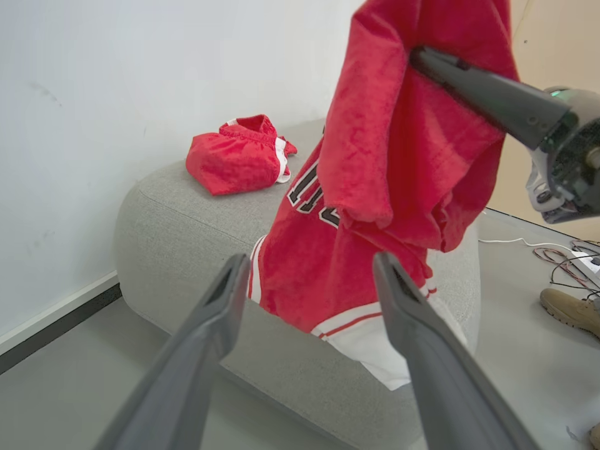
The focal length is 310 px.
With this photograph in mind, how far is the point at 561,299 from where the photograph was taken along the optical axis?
869mm

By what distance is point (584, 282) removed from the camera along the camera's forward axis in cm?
103.9

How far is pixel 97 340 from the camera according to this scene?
576 mm

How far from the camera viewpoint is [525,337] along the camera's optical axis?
31.27 inches

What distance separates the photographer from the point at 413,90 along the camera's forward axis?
162 millimetres

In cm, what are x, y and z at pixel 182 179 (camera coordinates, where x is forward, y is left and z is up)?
(46.7, 17.7, 6.9)

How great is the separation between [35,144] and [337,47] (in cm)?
112.3

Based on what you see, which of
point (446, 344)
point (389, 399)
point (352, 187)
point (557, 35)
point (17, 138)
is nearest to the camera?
point (446, 344)

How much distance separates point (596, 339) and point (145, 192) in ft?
3.929

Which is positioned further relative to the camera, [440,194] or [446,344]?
[440,194]

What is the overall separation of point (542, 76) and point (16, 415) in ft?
6.271

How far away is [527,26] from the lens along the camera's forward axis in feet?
3.992

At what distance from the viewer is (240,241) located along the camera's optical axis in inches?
15.51

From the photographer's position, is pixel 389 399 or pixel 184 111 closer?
pixel 389 399

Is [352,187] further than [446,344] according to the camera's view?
Yes

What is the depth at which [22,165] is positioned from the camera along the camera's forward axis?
16.89 inches

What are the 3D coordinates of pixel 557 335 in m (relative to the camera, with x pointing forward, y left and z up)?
(0.810, -0.727, -0.312)

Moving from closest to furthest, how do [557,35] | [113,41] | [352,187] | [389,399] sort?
[352,187], [389,399], [113,41], [557,35]

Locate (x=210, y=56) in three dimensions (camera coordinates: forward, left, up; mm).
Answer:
(667, 193, 364)

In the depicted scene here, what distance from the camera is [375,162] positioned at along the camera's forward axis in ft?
0.463

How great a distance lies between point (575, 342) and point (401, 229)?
3.281 feet

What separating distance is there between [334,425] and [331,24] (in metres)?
1.222

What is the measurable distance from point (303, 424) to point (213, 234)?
1.211 ft
